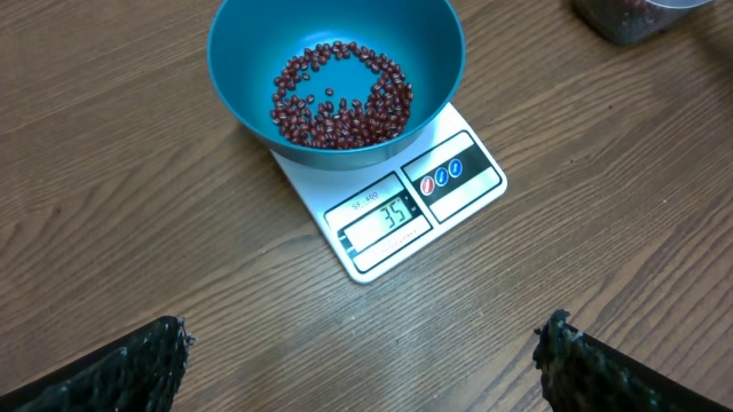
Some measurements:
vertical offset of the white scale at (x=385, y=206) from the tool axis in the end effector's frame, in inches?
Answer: 2.2 in down
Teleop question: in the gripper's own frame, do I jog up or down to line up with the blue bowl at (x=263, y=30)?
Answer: up
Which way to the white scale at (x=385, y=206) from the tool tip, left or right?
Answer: right
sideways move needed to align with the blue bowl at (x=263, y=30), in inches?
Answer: 3.1 in to the left
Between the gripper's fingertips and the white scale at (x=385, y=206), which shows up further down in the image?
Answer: the gripper's fingertips
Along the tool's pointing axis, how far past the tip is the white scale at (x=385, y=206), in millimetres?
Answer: roughly 192 mm
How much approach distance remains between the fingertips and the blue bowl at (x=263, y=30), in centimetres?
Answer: roughly 24.2 cm
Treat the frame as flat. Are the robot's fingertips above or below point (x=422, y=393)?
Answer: above
